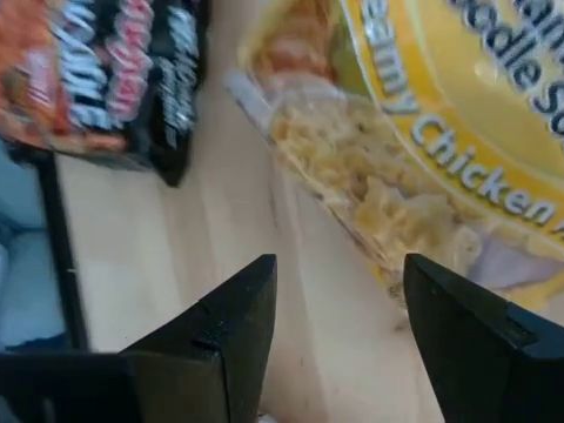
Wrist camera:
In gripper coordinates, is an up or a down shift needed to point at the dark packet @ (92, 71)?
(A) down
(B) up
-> B
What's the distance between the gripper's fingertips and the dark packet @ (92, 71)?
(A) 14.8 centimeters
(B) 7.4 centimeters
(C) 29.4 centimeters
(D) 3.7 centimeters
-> A
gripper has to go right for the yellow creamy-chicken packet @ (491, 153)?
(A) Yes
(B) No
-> A
